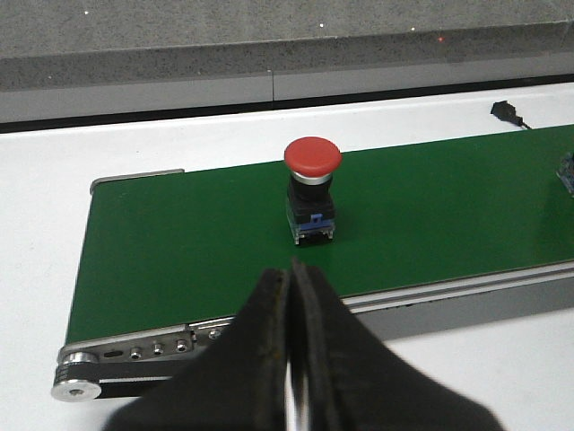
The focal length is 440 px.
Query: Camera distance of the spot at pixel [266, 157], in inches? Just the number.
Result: 20.1
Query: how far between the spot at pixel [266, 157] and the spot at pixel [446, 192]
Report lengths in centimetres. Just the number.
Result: 21.5
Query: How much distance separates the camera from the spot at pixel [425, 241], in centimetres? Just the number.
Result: 33.3
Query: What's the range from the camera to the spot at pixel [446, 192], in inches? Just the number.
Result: 14.6
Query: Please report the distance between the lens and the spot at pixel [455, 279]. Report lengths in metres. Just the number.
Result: 0.311
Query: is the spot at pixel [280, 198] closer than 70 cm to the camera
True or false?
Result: true
